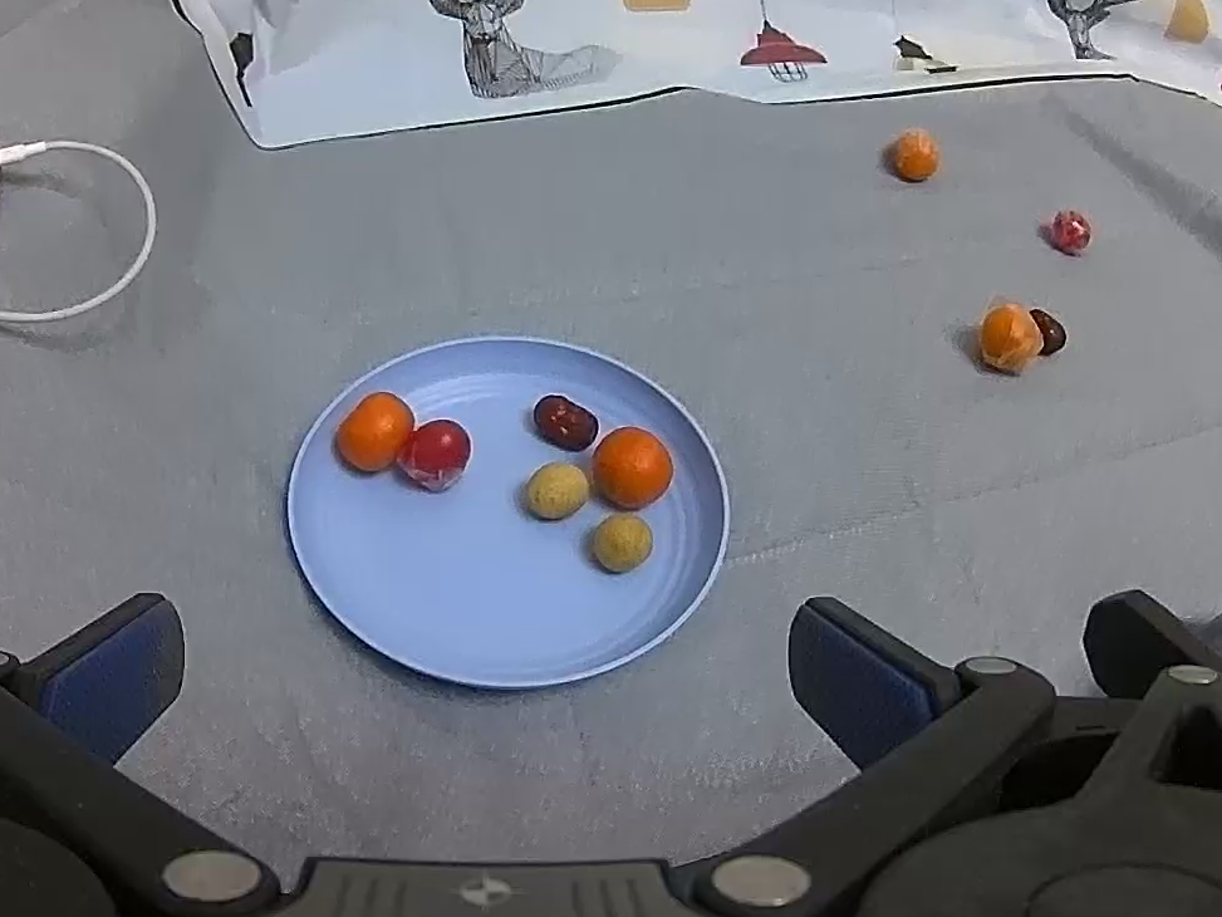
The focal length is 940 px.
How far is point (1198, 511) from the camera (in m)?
0.417
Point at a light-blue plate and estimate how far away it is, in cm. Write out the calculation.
Location: (469, 619)
Edge pixels: (285, 514), (729, 514)
Size in the image = 729 - 285 = 444 px
Physical size ≈ 19.8 cm
Depth = focal length × physical size / size in the image = 940 × 19.8 / 444 = 41.9 cm
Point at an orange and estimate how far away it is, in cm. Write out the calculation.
Location: (373, 430)
Edge pixels: (350, 469), (397, 398)
Size in the image = √((397 - 350)² + (469 - 398)²) = 85 px
Physical size ≈ 4.0 cm
Depth = focal length × physical size / size in the image = 940 × 4.0 / 85 = 44.2 cm
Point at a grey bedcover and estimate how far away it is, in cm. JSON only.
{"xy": [16, 494], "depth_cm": 30.2}
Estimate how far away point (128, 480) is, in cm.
34.9
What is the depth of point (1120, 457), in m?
0.448
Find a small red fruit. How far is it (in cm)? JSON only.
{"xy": [1070, 233], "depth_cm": 57.1}
